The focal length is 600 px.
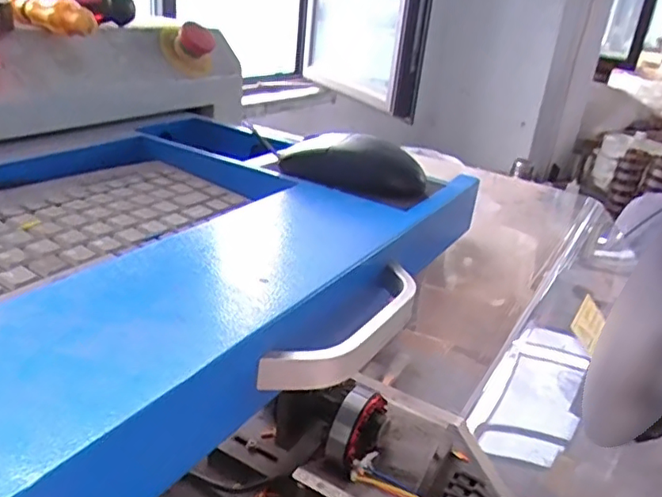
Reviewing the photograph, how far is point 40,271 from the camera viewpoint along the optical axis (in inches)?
12.88

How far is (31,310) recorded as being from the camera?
25.6 cm

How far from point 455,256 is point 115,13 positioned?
3.933 ft

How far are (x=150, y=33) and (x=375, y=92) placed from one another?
3.628ft

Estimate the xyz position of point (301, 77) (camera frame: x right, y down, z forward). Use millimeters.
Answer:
(-97, -558, 1951)

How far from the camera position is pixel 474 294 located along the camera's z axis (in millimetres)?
1658

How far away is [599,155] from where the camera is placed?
2.346m

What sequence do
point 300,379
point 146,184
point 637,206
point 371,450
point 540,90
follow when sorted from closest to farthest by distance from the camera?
1. point 300,379
2. point 146,184
3. point 371,450
4. point 637,206
5. point 540,90

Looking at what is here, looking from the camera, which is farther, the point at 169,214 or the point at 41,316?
the point at 169,214

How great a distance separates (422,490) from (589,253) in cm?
89.5

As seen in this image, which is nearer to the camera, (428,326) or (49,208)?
(49,208)

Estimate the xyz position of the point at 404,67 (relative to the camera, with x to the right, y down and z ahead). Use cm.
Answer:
(19.1, -47.2, 155.8)

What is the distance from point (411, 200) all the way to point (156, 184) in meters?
0.194

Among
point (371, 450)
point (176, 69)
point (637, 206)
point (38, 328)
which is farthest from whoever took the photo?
point (637, 206)

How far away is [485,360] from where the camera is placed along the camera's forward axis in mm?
1823

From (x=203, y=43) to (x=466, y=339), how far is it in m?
1.401

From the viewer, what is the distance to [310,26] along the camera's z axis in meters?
1.925

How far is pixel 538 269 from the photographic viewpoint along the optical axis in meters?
1.560

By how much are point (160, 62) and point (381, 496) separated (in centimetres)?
46.6

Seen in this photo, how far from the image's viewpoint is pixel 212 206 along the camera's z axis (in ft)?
1.440

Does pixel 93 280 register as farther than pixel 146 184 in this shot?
No

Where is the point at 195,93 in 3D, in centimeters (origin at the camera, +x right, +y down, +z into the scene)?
(-14.0, -16.0, 61.5)

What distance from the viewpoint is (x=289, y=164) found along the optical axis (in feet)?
1.510
